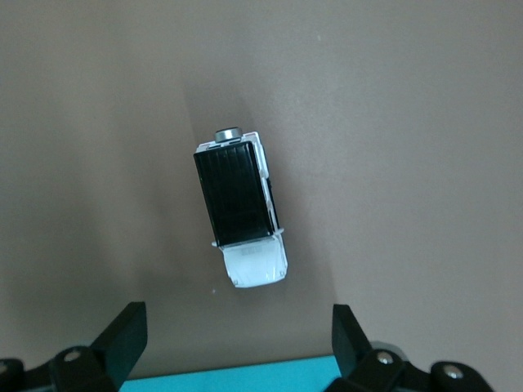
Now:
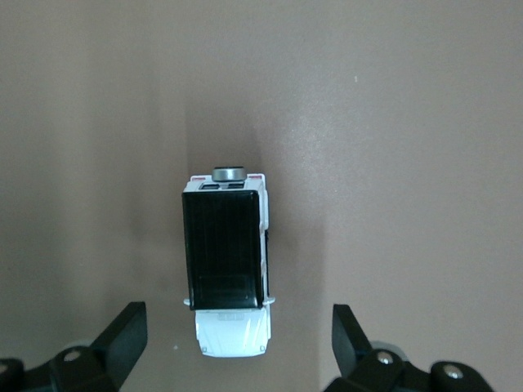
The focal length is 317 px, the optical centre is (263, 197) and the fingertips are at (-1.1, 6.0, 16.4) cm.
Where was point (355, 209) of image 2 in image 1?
[340, 149]
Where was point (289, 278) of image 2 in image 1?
[296, 217]
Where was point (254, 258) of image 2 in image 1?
[259, 195]
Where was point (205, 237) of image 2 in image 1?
[217, 186]
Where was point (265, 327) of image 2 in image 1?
[280, 255]
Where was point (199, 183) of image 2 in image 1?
[206, 146]
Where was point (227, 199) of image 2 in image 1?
[229, 152]
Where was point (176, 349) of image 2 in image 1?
[215, 292]
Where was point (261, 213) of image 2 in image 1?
[259, 161]
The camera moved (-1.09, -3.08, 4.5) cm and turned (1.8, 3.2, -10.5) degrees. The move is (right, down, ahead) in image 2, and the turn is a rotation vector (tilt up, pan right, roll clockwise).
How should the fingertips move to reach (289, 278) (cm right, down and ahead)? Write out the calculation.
Same point in image 1: (296, 217)
Lens distortion: small
Without the rotation = (296, 217) rotated by (-1.8, -3.2, 10.5) degrees = (273, 231)
Shift in y = 231 - 278 = -47 px
Pixels from centre = 231 - 197 = 34 px
Depth = (focal length · move down - pixels from centre · move ahead) / shift = (317 · (-3.08) - 34 · 4.5) / (-47) = (-976.36 - 153) / (-47) = -1129.36 / (-47) = 24.0 cm
Right of the camera = (x - centre x) · depth / focal length = (289 - 263) · 24.0 / 317 = 2.0 cm
Down from the camera = (y - centre y) · depth / focal length = (278 - 197) · 24.0 / 317 = 6.1 cm
Offset = (right, down, depth) - fingertips = (2.0, 6.1, 24.0) - (-1.1, 6.0, 16.4) = (3.1, 0.1, 7.6) cm
Would the fingertips close on that exact spot? no
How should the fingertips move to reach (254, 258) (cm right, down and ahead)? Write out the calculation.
Same point in image 1: (259, 195)
Lens distortion: small
Without the rotation = (259, 195) rotated by (-1.8, -3.2, 10.5) degrees = (241, 203)
Shift in y = 203 - 258 = -55 px
Pixels from centre = 203 - 197 = 6 px
Depth = (focal length · move down - pixels from centre · move ahead) / shift = (317 · (-3.08) - 6 · 4.5) / (-55) = (-976.36 - 27) / (-55) = -1003.36 / (-55) = 18.2 cm
Right of the camera = (x - centre x) · depth / focal length = (254 - 263) · 18.2 / 317 = -0.5 cm
Down from the camera = (y - centre y) · depth / focal length = (258 - 197) · 18.2 / 317 = 3.5 cm
Offset = (right, down, depth) - fingertips = (-0.5, 3.5, 18.2) - (-1.1, 6.0, 16.4) = (0.6, -2.5, 1.8) cm
Would the fingertips close on that exact spot? no
